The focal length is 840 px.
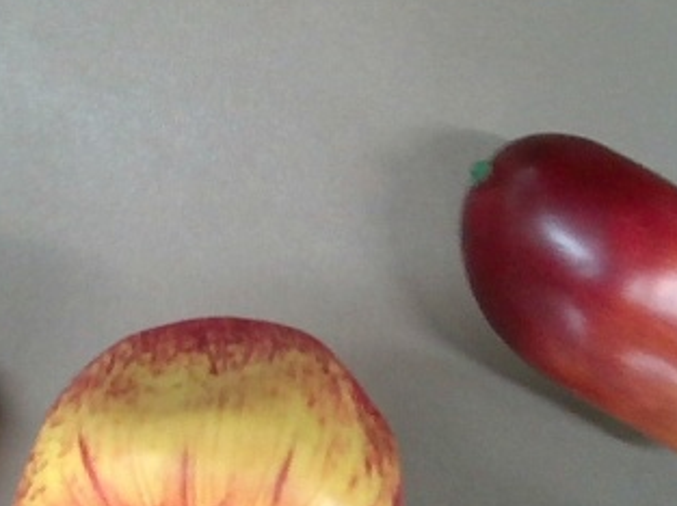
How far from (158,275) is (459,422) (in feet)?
0.363

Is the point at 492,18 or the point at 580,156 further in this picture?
the point at 492,18

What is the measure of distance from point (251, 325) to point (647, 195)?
129 millimetres

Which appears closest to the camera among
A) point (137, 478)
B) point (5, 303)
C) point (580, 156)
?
point (137, 478)

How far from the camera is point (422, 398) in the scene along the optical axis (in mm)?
279

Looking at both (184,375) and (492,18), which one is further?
(492,18)

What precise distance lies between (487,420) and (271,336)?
0.508 ft

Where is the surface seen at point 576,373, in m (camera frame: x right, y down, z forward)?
(0.065, 0.033, 0.236)

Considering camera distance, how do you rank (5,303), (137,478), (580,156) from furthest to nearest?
(5,303)
(580,156)
(137,478)

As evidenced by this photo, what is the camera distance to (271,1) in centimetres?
27.4

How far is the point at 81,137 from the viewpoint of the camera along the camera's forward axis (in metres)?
0.273

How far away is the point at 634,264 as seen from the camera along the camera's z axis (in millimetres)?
223

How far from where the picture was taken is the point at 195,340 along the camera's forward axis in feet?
0.450

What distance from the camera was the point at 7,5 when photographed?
0.892 ft

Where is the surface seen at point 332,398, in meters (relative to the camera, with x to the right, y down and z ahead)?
(-0.001, 0.023, 0.130)

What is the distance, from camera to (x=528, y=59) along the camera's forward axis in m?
0.277

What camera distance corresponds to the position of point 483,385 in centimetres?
27.9

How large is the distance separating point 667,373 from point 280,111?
14.0 centimetres

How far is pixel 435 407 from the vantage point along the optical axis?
0.279 meters

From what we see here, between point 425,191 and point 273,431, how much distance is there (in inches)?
6.62

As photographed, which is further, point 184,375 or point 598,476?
point 598,476

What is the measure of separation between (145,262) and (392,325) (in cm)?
8.4

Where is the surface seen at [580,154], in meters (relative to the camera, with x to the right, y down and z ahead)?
(0.065, -0.026, 0.235)
